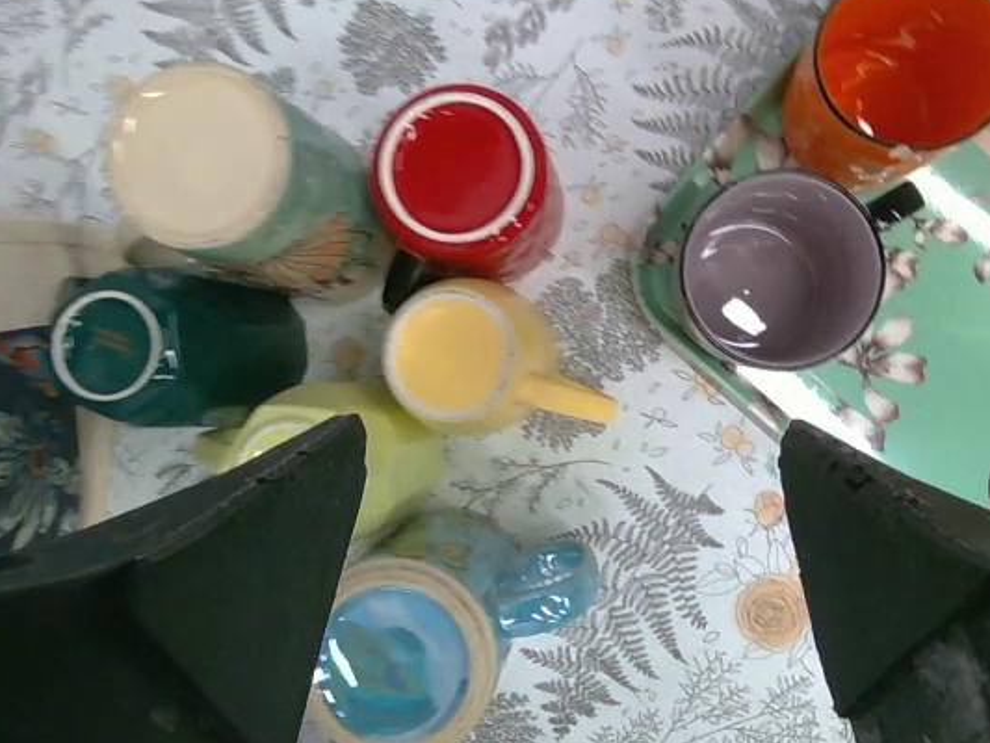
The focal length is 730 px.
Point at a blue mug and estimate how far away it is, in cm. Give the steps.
Pixel: (428, 617)
Endpoints: (371, 557), (496, 679)
Size in pixels = sqrt((496 - 371)**2 + (679 - 557)**2) = 175 px
Physical size ~ 7.1 cm
Distance from the camera = focal length * physical size / size in pixels = 730 * 7.1 / 175 = 29.6 cm
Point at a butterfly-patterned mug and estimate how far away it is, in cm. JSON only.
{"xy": [233, 186], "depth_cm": 27.6}
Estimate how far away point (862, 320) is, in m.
0.310
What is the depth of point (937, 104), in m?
0.365
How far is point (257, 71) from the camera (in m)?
0.421
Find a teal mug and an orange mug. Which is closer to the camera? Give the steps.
Teal mug: pixel (155, 348), depth ~ 30.0 cm
Orange mug: pixel (914, 56), depth ~ 36.5 cm
Comparison: 30.0 < 36.5
Answer: teal mug
